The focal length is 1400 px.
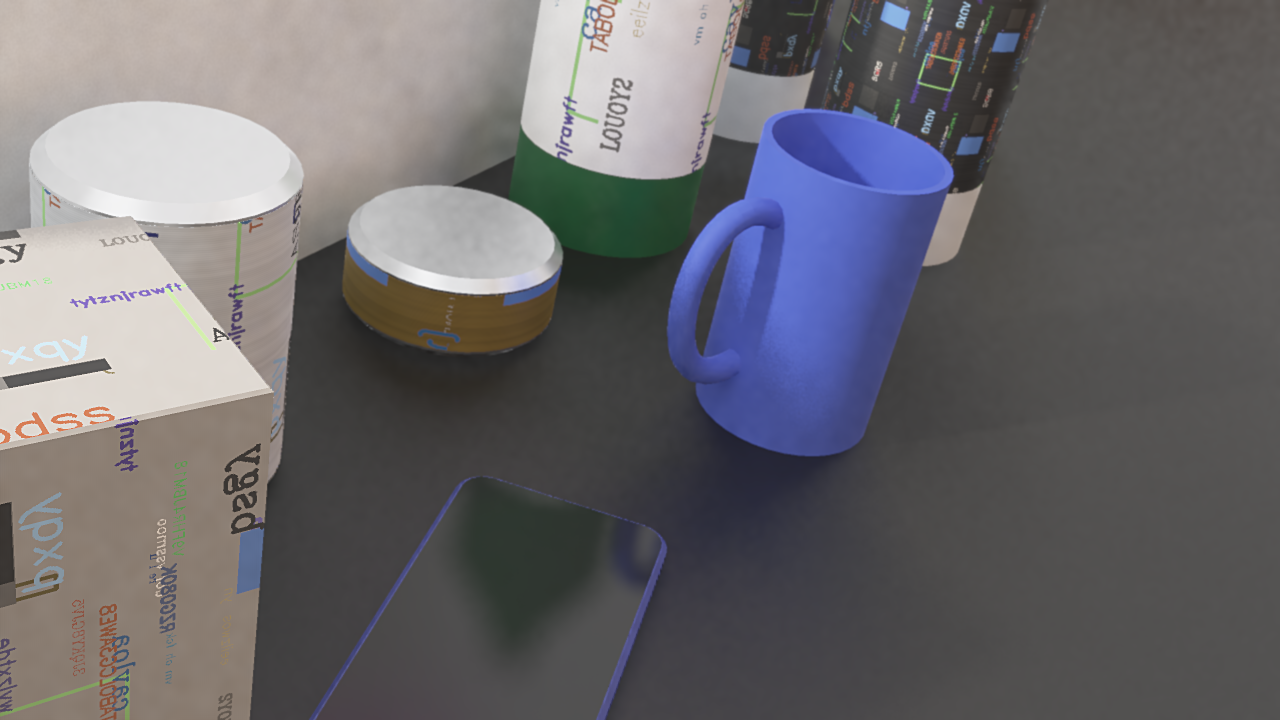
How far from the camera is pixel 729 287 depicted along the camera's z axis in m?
0.52

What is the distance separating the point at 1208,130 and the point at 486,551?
2.407 feet

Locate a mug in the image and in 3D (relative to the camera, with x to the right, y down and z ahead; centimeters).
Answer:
[810, 280], at (6.0, -2.8, 49.1)

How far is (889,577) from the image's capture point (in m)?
0.48

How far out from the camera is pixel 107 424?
265mm

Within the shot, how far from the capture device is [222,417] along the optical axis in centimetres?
28.1

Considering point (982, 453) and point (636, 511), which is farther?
point (982, 453)

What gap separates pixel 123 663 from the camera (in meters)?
0.30

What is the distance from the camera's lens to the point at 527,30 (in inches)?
26.23

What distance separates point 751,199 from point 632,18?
135mm

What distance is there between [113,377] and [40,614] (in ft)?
0.16

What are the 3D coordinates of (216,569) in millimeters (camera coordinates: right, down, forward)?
(-92, 45, 302)

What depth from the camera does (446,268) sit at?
524 mm

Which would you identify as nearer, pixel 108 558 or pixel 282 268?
pixel 108 558

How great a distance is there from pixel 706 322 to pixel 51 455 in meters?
0.37

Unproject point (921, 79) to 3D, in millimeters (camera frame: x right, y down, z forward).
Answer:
(129, -129, 640)

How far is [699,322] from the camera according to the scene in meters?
0.60

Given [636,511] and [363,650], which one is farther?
[636,511]
